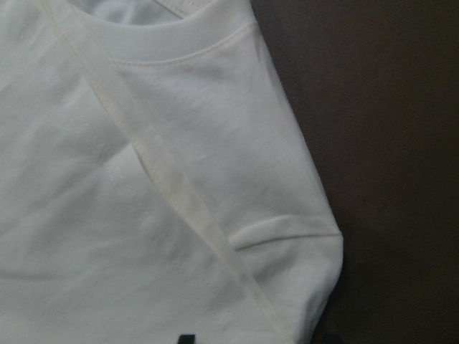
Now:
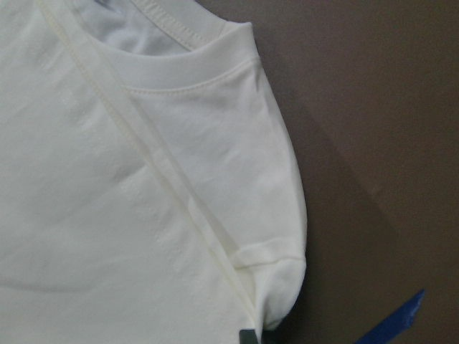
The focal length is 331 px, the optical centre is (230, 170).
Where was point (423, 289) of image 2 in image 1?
out of view
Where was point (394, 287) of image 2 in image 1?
out of view
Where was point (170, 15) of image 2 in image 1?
out of view
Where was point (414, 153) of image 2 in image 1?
out of view
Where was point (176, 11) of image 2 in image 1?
out of view
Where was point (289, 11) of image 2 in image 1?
out of view
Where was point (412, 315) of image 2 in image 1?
out of view
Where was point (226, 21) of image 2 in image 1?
out of view
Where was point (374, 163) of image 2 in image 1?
out of view
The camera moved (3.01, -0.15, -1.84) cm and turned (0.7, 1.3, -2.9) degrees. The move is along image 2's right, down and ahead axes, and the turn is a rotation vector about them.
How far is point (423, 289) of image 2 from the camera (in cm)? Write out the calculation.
In image 1: out of view, so can't triangulate
Depth by eye ≈ 17.4 cm
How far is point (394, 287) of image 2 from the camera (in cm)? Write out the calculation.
In image 1: out of view, so can't triangulate
Depth by eye ≈ 17.5 cm
